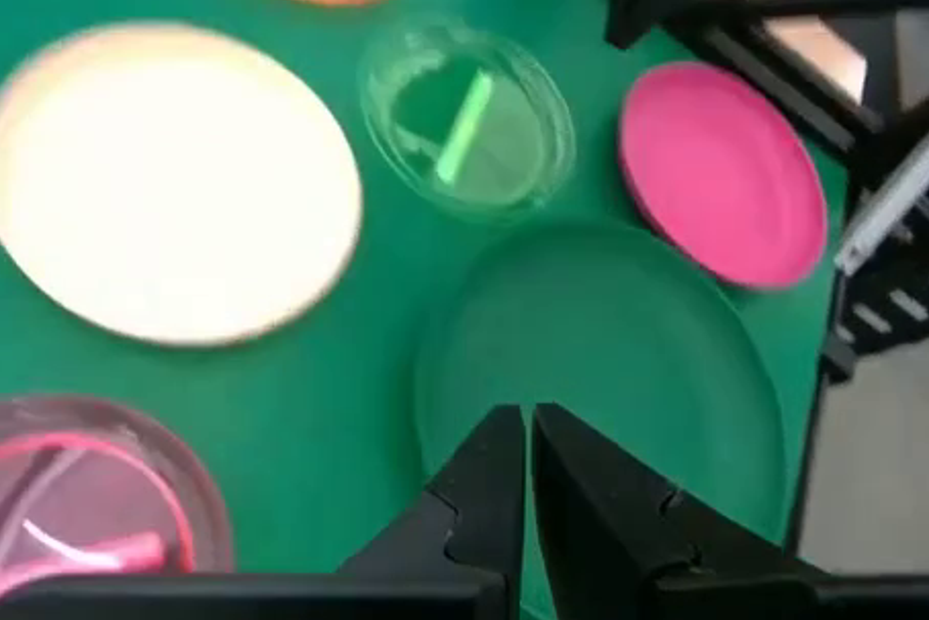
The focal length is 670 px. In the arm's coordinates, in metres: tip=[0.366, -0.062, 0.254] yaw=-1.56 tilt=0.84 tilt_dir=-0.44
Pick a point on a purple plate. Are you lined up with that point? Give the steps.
Purple plate: at (5, 535)
Spot straight below the gripper: (254, 543)
Gap right in the image ≈ -0.105 m
Gap up in the image ≈ 0.000 m
Image right, in the arm's axes = (cos(yaw), sin(yaw)) = (cos(-1.56), sin(-1.56)) = (0.011, -1.000)
Image up, in the arm's axes = (-sin(yaw), cos(yaw)) = (1.000, 0.011)
Move = gap right × image right + gap up × image up = -0.105 × (0.011, -1.000) + 0.000 × (1.000, 0.011) = (-0.001, 0.105) m
Target = tip + move = (0.366, -0.062) + (-0.001, 0.105) = (0.365, 0.043) m
Distance to move = √((-0.001)² + 0.105²) = 0.105 m
Lined up (within 0.02 m)? 0.105 ≥ 0.02, so no
